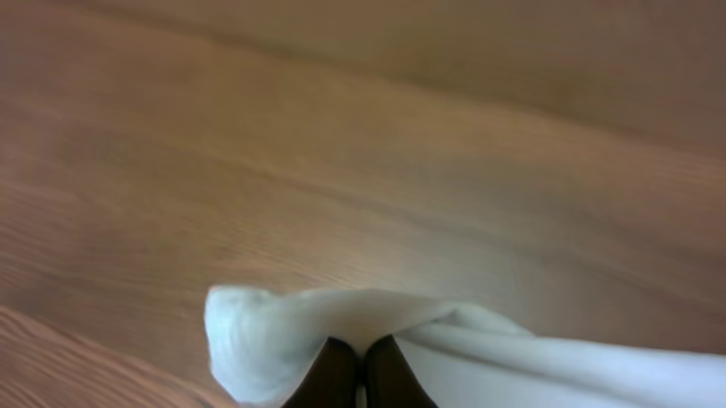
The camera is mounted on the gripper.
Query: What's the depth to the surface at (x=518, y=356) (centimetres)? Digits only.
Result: 30.8
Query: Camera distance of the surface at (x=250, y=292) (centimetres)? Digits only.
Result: 35.0
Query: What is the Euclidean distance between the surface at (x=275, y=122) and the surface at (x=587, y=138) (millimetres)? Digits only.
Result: 346
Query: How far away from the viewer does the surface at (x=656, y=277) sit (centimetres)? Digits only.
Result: 32.9
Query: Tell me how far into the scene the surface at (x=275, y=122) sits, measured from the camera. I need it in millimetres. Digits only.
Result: 430
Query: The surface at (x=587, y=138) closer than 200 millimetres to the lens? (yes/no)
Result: no
